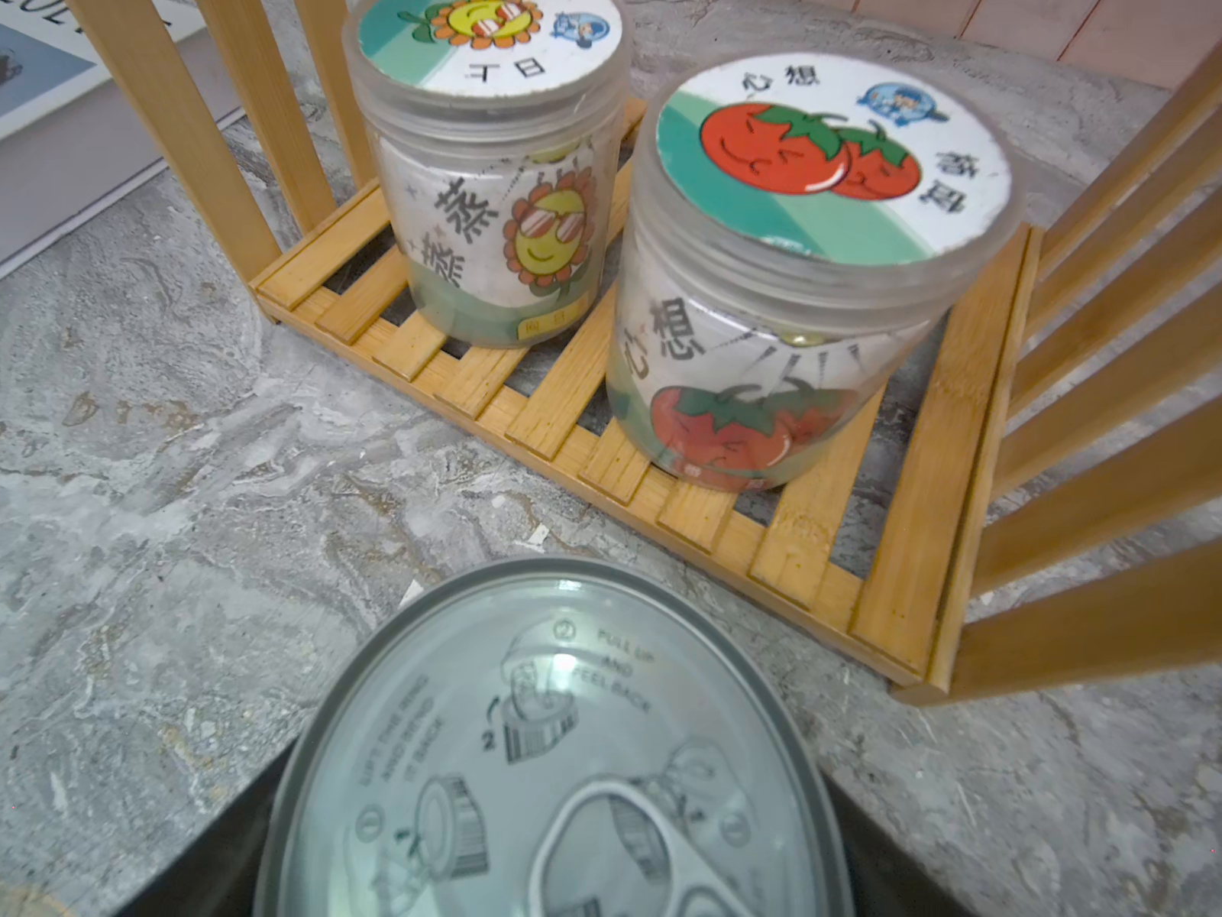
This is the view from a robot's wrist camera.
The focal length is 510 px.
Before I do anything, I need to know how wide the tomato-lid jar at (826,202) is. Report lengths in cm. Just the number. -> 7.8
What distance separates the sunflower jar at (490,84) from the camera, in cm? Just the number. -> 13.1
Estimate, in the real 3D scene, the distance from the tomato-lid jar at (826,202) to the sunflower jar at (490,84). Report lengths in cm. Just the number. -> 8.6
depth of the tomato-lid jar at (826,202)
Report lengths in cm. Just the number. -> 10.8
